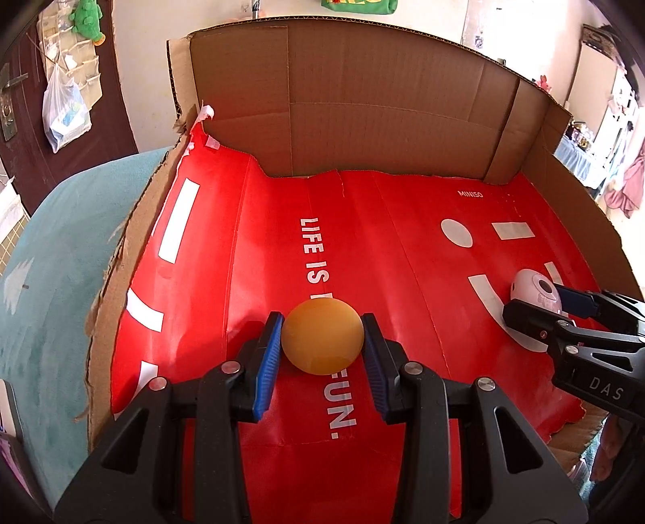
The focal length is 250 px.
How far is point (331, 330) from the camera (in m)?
0.104
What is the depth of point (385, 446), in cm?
9.1
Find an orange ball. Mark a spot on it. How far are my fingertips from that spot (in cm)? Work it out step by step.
Where the fingertips would meet: at (319, 322), depth ≈ 13.1 cm
Orange ball: at (323, 337), depth ≈ 10.3 cm
Forward = object depth − fingertip depth = 10.3 − 13.1 = -2.8 cm
Right of the fingertips ≈ 0.1 cm
Down from the fingertips ≈ 0.0 cm
Distance = √(forward² + right² + down²) = √((-2.8)² + 0.1² + 0.0²) = 2.8 cm
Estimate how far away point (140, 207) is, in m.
0.087
